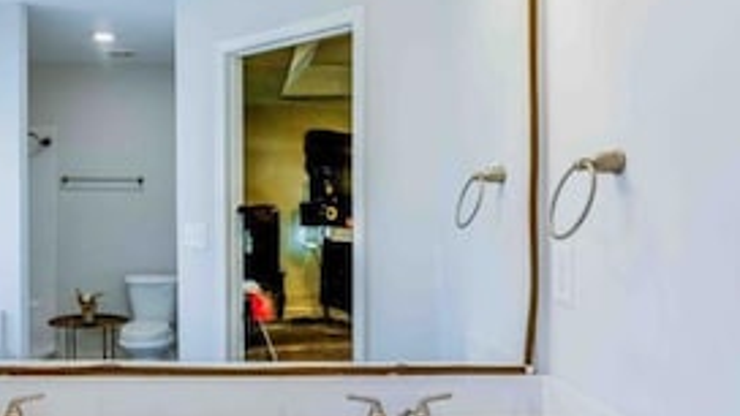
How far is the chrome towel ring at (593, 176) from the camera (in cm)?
158.5
